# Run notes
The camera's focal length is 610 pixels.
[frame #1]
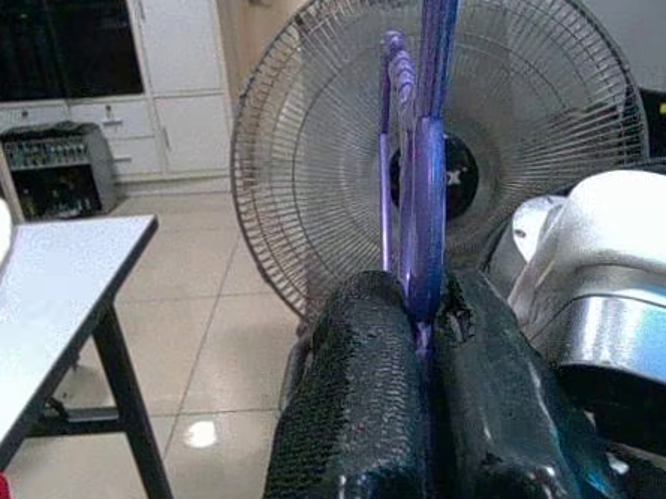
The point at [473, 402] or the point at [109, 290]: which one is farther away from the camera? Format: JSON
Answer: {"value": "point at [109, 290]"}
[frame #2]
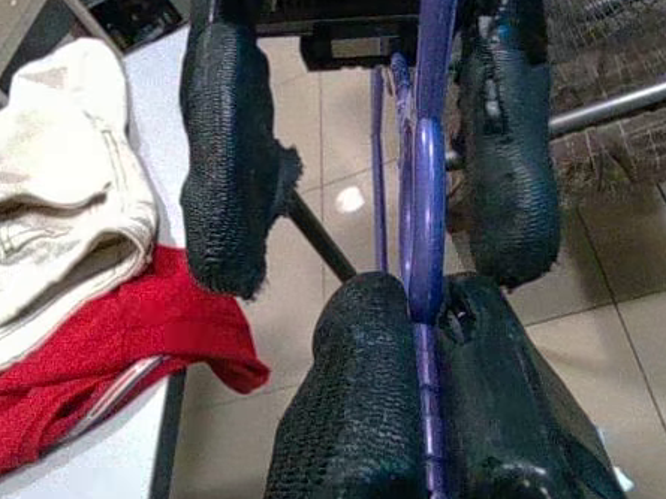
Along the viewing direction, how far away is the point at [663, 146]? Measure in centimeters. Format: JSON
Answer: {"value_cm": 71.2}
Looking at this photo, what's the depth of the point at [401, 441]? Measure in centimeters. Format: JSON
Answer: {"value_cm": 6.1}
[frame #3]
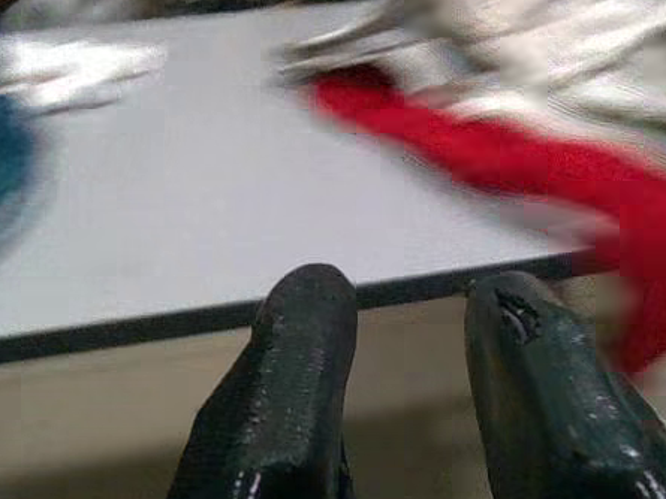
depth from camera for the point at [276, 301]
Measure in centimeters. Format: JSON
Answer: {"value_cm": 8.3}
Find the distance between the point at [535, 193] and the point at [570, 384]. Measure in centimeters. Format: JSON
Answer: {"value_cm": 27.8}
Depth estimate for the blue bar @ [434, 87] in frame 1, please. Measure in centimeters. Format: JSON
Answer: {"value_cm": 8.0}
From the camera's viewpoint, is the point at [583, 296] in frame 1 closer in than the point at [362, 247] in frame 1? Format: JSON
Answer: {"value": true}
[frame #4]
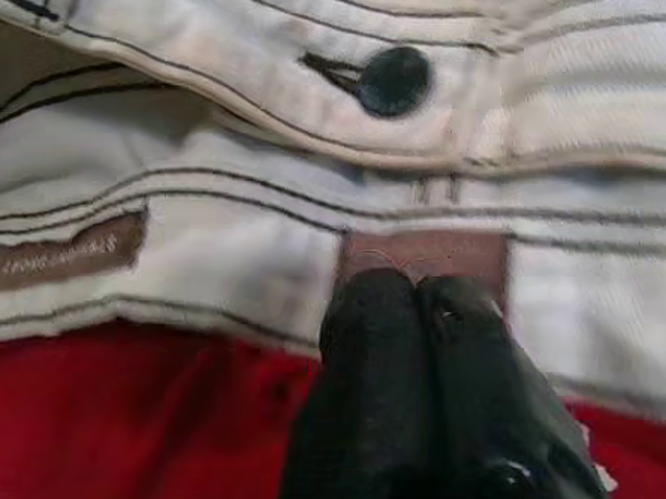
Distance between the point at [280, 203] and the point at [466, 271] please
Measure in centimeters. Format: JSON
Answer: {"value_cm": 3.7}
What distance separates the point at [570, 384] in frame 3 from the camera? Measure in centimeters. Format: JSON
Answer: {"value_cm": 6.3}
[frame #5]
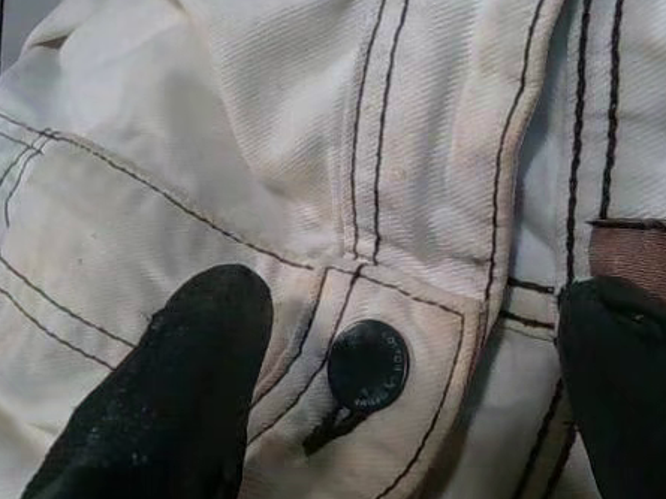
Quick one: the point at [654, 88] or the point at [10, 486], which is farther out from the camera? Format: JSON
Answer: {"value": "point at [10, 486]"}
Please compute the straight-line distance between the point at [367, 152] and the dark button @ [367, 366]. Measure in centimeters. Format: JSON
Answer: {"value_cm": 4.0}
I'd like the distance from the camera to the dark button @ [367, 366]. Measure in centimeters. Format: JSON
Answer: {"value_cm": 10.9}
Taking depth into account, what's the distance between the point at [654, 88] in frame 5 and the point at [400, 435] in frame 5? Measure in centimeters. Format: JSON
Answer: {"value_cm": 6.9}
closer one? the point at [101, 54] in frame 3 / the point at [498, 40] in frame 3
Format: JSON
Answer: {"value": "point at [498, 40] in frame 3"}
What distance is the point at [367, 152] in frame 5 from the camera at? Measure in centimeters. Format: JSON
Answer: {"value_cm": 11.6}
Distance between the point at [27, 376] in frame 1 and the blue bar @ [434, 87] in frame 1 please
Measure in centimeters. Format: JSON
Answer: {"value_cm": 41.5}
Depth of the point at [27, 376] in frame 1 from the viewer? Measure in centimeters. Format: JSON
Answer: {"value_cm": 41.6}
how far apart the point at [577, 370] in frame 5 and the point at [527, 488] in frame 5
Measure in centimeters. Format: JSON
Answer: {"value_cm": 2.4}
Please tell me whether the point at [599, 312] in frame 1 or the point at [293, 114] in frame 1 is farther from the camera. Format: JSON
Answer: {"value": "point at [293, 114] in frame 1"}
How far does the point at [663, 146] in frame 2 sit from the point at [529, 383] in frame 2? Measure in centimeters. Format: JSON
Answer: {"value_cm": 76.2}
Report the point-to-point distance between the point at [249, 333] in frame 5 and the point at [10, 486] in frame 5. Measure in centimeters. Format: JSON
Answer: {"value_cm": 7.7}
